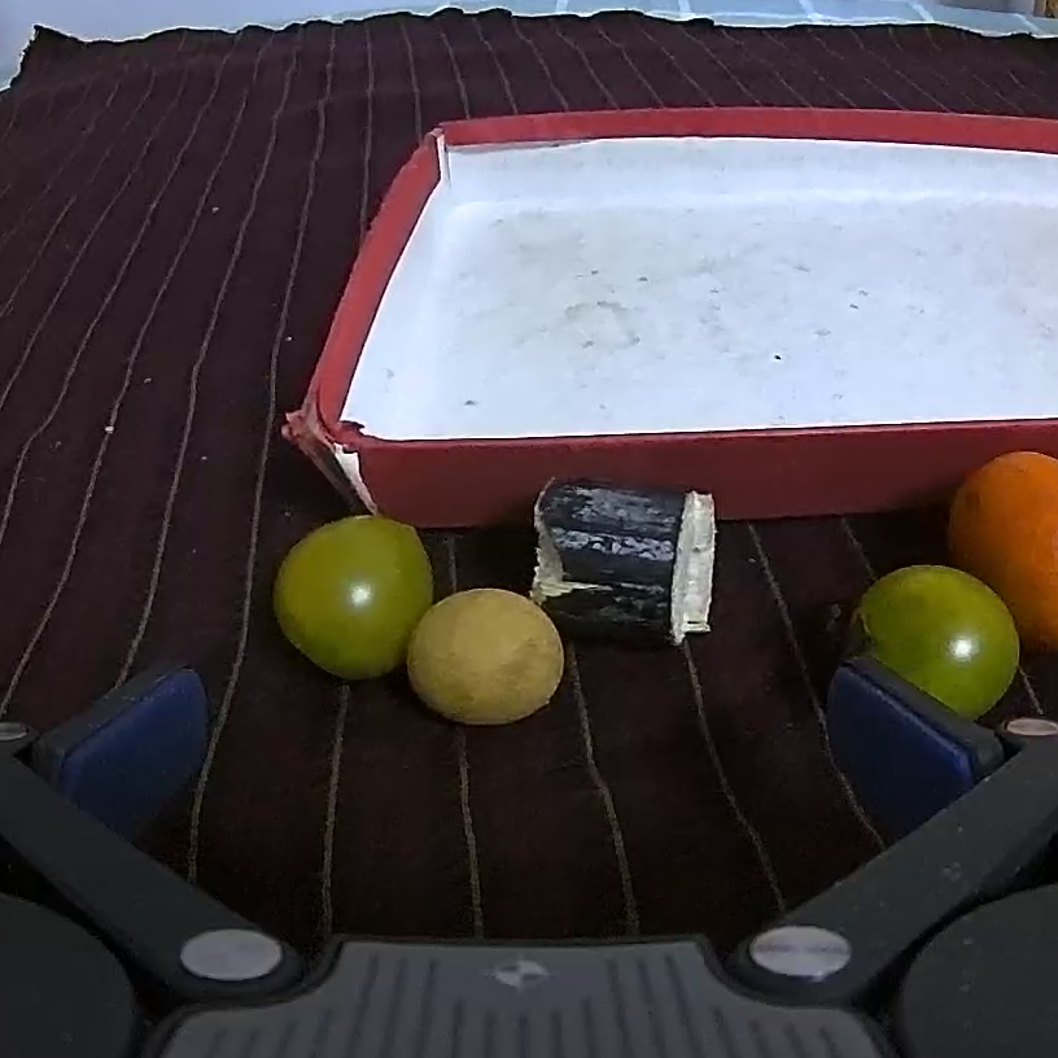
How far should the jaws open to grab the green fruit @ (350, 582)? Use a full sentence.
=> The green fruit @ (350, 582) is approximately 3.0cm in width.
Report the depth value at the green fruit @ (350, 582). Use a full sentence.
=> From the lens, the green fruit @ (350, 582) is about 19.0cm away.
